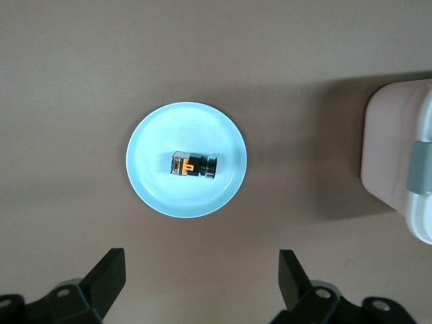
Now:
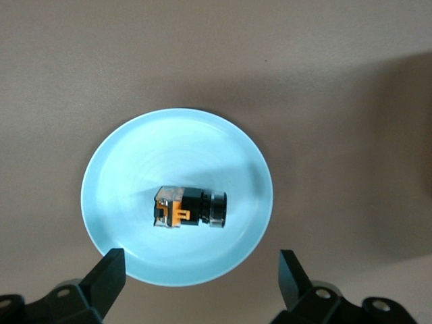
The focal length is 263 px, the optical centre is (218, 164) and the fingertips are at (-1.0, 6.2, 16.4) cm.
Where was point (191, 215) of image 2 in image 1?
[194, 168]
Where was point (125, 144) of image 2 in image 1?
[155, 122]
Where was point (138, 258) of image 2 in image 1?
[156, 198]
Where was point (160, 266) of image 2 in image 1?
[170, 205]
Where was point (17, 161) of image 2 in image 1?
[87, 128]
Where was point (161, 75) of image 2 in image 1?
[182, 81]
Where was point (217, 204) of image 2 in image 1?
[211, 164]
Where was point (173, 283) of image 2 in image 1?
[178, 215]
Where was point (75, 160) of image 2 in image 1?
[123, 130]
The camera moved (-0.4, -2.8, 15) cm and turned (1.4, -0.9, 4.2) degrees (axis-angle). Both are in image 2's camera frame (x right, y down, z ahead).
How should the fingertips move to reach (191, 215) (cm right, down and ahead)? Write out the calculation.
Match in image 1: (194, 168)
Lens distortion: small
With the camera's turn undone = (194, 168) rotated by (-1.4, 0.9, -4.2) degrees = (199, 176)
Parallax in y = 176 - 215 = -39 px
Pixels from centre = 176 - 164 = 12 px
Depth = (focal length * move down - pixels from centre * move ahead) / parallax = (263 * (-2.8) - 12 * 15) / (-39) = (-736.4 - 180) / (-39) = -916.4 / (-39) = 23.5 cm
Right of the camera = (x - centre x) * depth / focal length = (191 - 218) * 23.5 / 263 = -2.4 cm
Down from the camera = (y - centre y) * depth / focal length = (215 - 164) * 23.5 / 263 = 4.6 cm
From the fingertips = (right, down, depth) - fingertips = (-2.4, 4.6, 23.5) - (-1.0, 6.2, 16.4) = (-1.4, -1.6, 7.1) cm
Would the fingertips close on that exact spot? no
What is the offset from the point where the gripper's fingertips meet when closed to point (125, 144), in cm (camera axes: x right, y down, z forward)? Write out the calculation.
Match in image 1: (155, 122)
Lens distortion: small
With the camera's turn undone = (155, 122) rotated by (-1.4, 0.9, -4.2) degrees = (157, 133)
Parallax in x = 157 - 125 = 32 px
Pixels from centre = 157 - 218 = -61 px
Depth = (focal length * move right - pixels from centre * move ahead) / parallax = (263 * (-0.4) - (-61) * 15) / 32 = (-105.2 - (-915)) / 32 = 809.8 / 32 = 25.3 cm
Right of the camera = (x - centre x) * depth / focal length = (125 - 218) * 25.3 / 263 = -8.9 cm
Down from the camera = (y - centre y) * depth / focal length = (144 - 164) * 25.3 / 263 = -1.9 cm
From the fingertips = (right, down, depth) - fingertips = (-8.9, -1.9, 25.3) - (-1.0, 6.2, 16.4) = (-7.9, -8.1, 8.9) cm
Would the fingertips close on that exact spot? no
